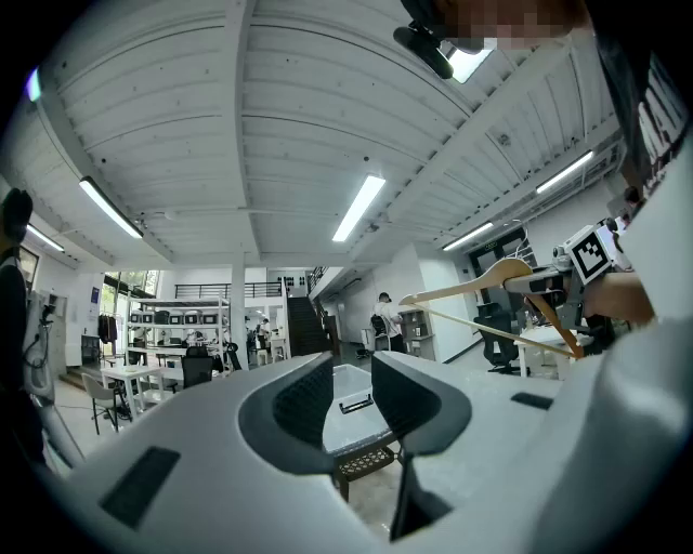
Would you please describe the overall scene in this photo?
The photo shows a bright, spacious indoor work area with a white ceiling, long light fixtures, tables, chairs and shelving, seen through a wide-angle lens. A gripper with dark jaws is in the foreground, and a wooden clothes hanger is held up on the right near a device bearing a black-and-white square marker. A few people are visible around the room.
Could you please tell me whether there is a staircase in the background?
Yes, a dark staircase is visible in the background.
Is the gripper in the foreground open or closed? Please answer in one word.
Open
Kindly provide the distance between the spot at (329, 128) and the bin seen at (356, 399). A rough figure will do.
~192 centimetres
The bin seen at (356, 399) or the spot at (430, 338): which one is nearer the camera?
the bin seen at (356, 399)
